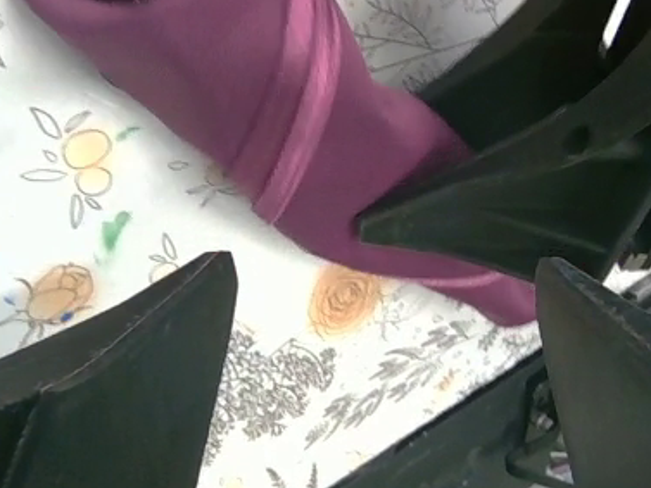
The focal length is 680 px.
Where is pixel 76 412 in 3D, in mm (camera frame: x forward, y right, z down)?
(80, -28, 19)

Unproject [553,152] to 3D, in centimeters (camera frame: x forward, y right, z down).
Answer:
(18.1, 6.3, -2.5)

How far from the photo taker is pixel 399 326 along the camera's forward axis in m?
0.316

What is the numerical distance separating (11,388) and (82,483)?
1.4 centimetres

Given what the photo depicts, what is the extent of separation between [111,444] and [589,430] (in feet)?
0.236

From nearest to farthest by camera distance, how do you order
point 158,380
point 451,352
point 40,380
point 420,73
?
point 40,380 → point 158,380 → point 420,73 → point 451,352

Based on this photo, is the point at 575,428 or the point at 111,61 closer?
the point at 575,428

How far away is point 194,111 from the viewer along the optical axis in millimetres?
181

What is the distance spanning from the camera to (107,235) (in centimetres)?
20.5

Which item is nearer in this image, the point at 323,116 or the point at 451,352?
the point at 323,116

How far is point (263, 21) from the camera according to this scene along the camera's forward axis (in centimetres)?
16.7

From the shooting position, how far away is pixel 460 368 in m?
0.365

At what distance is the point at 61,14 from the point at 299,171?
2.88 inches

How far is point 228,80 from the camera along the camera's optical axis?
174 mm

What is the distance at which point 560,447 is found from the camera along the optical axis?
448 millimetres

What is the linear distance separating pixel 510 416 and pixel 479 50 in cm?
28.3

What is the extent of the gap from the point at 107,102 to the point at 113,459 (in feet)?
0.397

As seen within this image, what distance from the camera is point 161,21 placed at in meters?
0.160

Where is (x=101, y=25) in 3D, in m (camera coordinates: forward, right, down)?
(0.160, -0.052, -0.051)

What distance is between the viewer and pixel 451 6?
0.249 m

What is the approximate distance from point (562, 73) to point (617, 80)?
2.01 inches

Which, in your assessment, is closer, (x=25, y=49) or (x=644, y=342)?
(x=644, y=342)

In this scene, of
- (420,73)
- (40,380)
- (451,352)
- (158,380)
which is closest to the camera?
(40,380)
